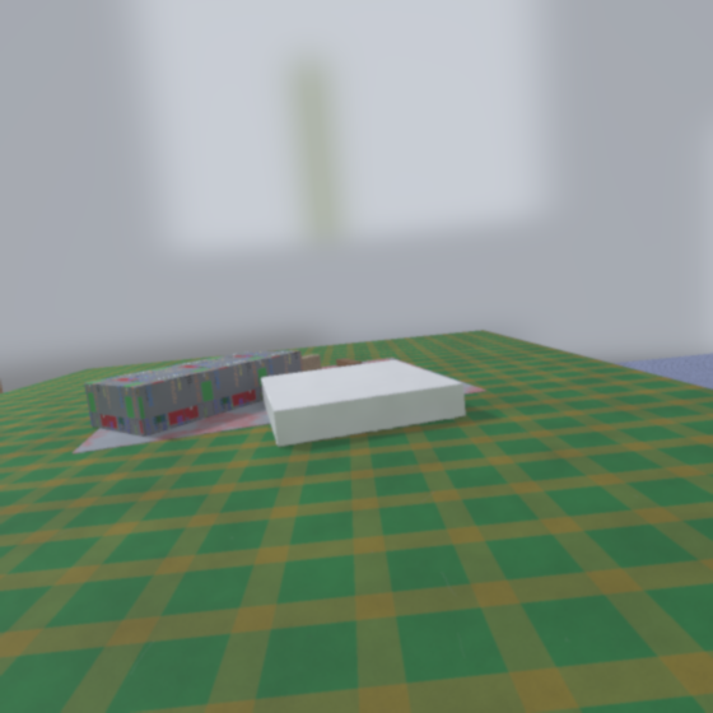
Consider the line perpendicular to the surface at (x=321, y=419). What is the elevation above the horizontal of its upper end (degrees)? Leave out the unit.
0
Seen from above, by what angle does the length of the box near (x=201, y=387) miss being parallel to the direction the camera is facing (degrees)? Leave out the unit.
38
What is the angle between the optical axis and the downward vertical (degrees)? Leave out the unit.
83
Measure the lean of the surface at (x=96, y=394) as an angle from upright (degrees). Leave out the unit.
0
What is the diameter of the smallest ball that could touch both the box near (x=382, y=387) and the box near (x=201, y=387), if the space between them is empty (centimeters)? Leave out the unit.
1.0
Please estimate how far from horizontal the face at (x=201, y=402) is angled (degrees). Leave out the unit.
90
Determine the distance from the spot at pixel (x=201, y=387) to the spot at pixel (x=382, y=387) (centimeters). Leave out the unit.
19.0
